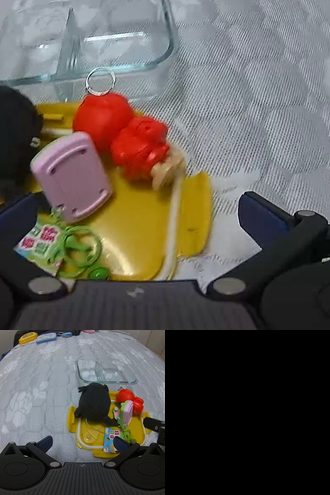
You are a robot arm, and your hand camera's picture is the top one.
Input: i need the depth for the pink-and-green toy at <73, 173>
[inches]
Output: 8.2
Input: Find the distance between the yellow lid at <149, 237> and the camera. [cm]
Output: 22.0
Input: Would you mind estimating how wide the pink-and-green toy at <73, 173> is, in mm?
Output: 46
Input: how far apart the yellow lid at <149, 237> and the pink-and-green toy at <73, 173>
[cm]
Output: 7.3
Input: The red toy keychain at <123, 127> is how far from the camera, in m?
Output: 0.233
